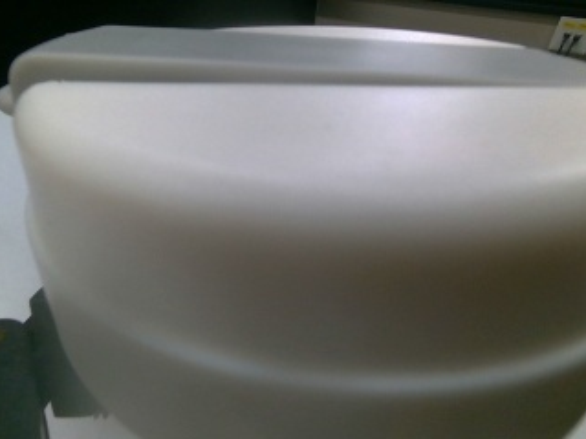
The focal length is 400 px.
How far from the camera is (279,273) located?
5.6 cm

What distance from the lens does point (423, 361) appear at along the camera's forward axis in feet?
0.196

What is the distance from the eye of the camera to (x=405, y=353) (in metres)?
0.059

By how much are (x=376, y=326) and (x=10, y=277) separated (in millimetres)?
181

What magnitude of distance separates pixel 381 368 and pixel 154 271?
36 millimetres

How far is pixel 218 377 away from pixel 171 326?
0.010 m

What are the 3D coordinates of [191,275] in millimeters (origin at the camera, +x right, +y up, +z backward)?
(-15, -8, -57)

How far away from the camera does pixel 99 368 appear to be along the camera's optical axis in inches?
2.57

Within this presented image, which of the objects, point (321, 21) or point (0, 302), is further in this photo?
point (321, 21)

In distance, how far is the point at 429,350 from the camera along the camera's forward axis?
2.35 inches

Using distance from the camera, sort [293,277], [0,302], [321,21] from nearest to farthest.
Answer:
[293,277], [0,302], [321,21]

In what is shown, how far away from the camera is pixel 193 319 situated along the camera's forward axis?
0.188 ft

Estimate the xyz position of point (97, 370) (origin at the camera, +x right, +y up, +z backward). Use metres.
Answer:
(-0.033, -0.026, -0.066)

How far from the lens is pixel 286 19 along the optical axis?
103.5 cm

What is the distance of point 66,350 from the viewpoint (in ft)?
0.223

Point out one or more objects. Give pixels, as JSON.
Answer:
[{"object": "lid", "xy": [332, 183]}]

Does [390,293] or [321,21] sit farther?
[321,21]

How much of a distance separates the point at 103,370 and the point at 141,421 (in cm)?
1.1
